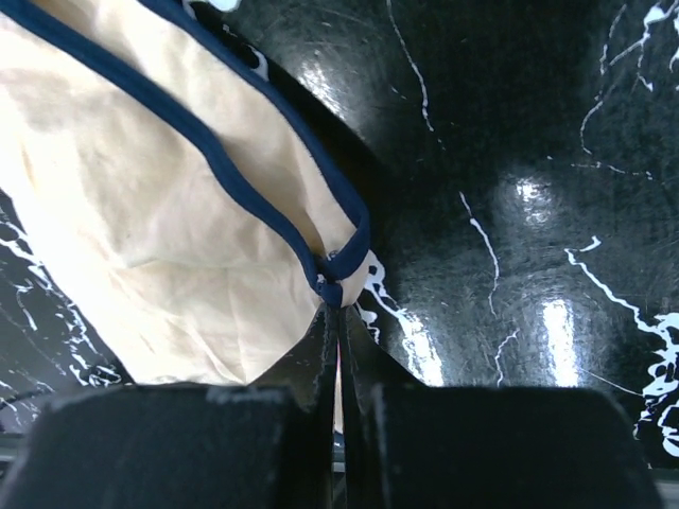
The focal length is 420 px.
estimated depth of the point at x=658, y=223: 121 millimeters
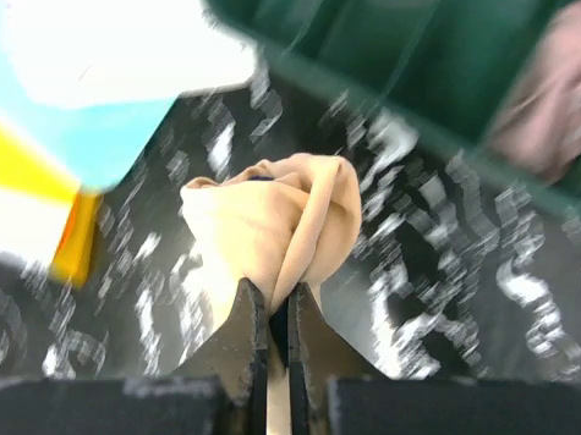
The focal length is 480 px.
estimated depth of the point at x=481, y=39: 315 millimeters
